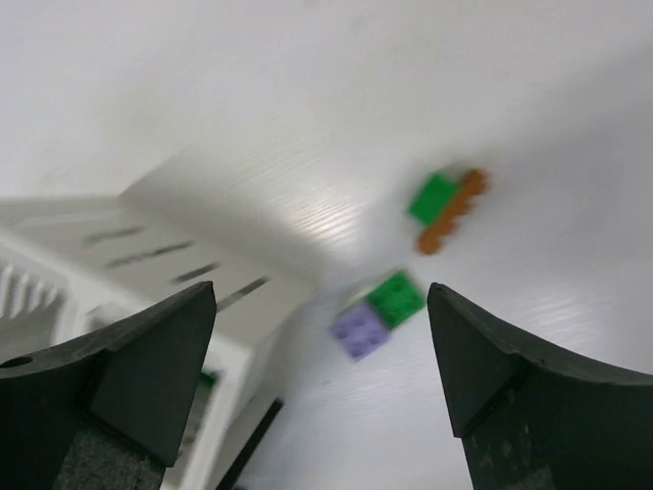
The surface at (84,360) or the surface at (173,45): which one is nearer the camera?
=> The closer one is the surface at (84,360).
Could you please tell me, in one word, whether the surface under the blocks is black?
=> White
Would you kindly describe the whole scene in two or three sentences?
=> The view looks down on a shiny, pale surface where small toy bricks sit in two groups, with a dark gripper finger at each lower corner. A white object with slots stands at the left, partly out of view. The image is somewhat blurry, with soft reflections and shadows on the surface.
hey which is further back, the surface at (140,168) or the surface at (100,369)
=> The surface at (140,168) is more distant.
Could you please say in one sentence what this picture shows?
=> A pair of dark gripper fingers is held above a pale surface with a few small toy bricks and a white slotted object on it.
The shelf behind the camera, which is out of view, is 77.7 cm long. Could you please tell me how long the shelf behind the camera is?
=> The shelf behind the camera is 77.7 cm long.
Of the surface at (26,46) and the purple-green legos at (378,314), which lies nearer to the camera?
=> The purple-green legos at (378,314), it seems.
